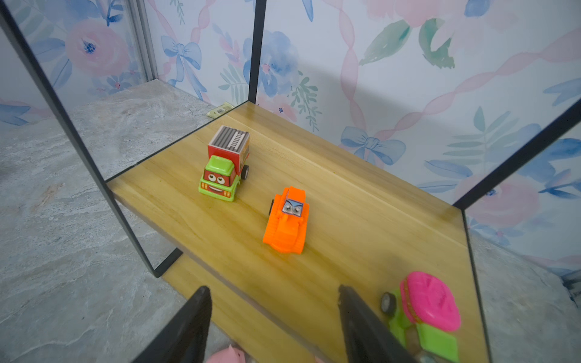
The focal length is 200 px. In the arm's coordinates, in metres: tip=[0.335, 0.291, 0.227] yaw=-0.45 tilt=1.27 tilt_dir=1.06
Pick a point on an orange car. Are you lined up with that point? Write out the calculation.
Orange car: pixel (285, 232)
Going straight down, the gripper lands at: (260, 321)
Gap right in the image: about 0.012 m
Gap up in the image: about 0.045 m
Image right, in the arm's axes = (cos(yaw), sin(yaw)) = (cos(-0.45), sin(-0.45)) = (0.900, -0.435)
Image up, in the arm's axes = (-sin(yaw), cos(yaw)) = (0.435, 0.900)
Move = gap right * image right + gap up * image up = 0.012 * (0.900, -0.435) + 0.045 * (0.435, 0.900) = (0.030, 0.035) m
Goal = tip + move = (0.335, 0.291) + (0.030, 0.035) = (0.365, 0.326) m
Length of the move = sqrt(0.030^2 + 0.035^2) = 0.046 m
Lined up (within 0.02 m)? 0.046 >= 0.02, so no
